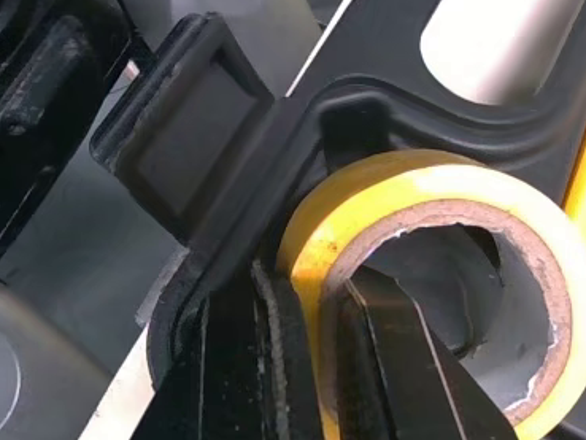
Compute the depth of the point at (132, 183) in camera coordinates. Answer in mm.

Close to 98 mm.

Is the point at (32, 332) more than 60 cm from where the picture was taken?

no

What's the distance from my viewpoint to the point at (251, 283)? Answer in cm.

Its depth is about 9 cm.

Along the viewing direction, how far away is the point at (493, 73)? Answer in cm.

About 13 cm from the camera.

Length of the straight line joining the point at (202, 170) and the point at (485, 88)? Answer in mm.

Close to 61 mm.

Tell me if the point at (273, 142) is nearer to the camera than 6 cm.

no

